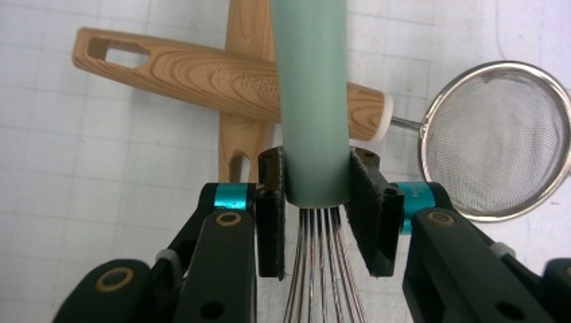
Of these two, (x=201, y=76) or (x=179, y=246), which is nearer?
(x=179, y=246)

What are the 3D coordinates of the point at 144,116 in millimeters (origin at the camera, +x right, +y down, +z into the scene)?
(-68, -21, 140)

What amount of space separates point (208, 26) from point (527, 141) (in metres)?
0.17

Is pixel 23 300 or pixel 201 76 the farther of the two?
pixel 23 300

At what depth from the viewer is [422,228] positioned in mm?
67

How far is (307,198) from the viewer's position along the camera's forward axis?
0.09 metres

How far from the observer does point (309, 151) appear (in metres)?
0.09

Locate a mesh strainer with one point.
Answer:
(496, 137)

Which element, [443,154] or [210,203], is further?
[443,154]

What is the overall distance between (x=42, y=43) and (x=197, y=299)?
0.16 metres

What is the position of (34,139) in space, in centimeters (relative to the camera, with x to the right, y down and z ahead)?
(-11.9, -1.0, 13.7)

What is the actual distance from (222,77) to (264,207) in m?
0.06

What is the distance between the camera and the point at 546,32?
0.15m

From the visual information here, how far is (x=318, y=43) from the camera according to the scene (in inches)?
3.11

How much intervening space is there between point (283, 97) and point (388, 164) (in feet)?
0.24

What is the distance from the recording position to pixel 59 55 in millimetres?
140

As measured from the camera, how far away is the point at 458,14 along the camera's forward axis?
150mm

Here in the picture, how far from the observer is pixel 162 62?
105 millimetres
